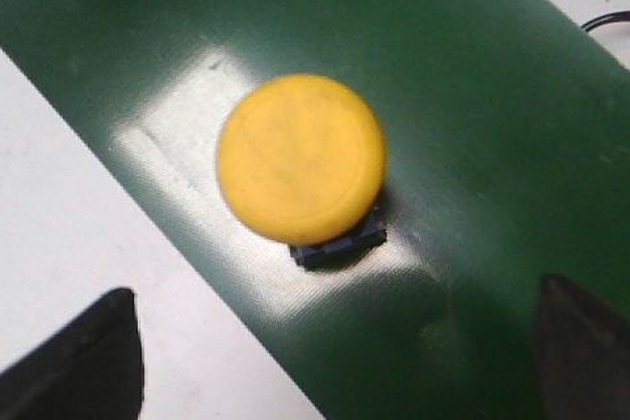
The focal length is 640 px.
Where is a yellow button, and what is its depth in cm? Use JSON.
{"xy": [301, 160], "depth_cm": 14.8}
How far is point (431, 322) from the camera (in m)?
0.203
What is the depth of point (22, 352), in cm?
28.2
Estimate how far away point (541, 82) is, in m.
0.215
